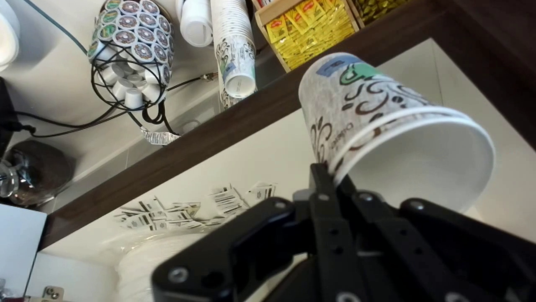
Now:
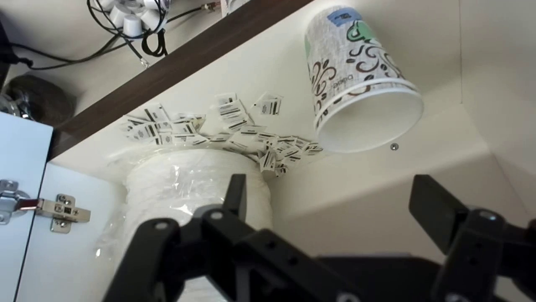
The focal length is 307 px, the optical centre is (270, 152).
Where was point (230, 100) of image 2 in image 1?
[225, 189]
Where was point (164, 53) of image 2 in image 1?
[163, 121]
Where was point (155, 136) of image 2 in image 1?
[149, 224]
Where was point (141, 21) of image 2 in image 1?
[142, 94]
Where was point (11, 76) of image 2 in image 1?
[13, 143]
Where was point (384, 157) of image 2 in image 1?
hidden
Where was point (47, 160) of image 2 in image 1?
[38, 250]
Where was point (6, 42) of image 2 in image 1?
[12, 110]
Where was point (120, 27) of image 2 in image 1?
[122, 100]
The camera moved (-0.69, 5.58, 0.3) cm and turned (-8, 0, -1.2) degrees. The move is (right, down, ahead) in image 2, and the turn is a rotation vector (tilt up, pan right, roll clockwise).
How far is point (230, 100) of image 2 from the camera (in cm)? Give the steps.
Match in image 1: (225, 189)
Lens distortion: small
With the camera's turn undone = (225, 189) rotated by (8, 0, 1.2) degrees = (225, 145)
Shift in y = 145 - 100 = 45 px
Pixels from centre = 145 - 152 = -7 px
Depth = (focal length × move down - pixels from centre × move ahead) / shift = (307 × 5.58 - (-7) × 0.3) / 45 = (1713.06 - (-2.1)) / 45 = 1715.16 / 45 = 38.1 cm
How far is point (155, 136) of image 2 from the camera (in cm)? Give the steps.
Match in image 1: (149, 224)
Lens distortion: small
With the camera's turn undone = (149, 224) rotated by (8, 0, 1.2) degrees = (151, 177)
Shift in y = 177 - 136 = 41 px
Pixels from centre = 177 - 152 = 25 px
Depth = (focal length × move down - pixels from centre × move ahead) / shift = (307 × 5.58 - 25 × 0.3) / 41 = (1713.06 - 7.5) / 41 = 1705.56 / 41 = 41.6 cm
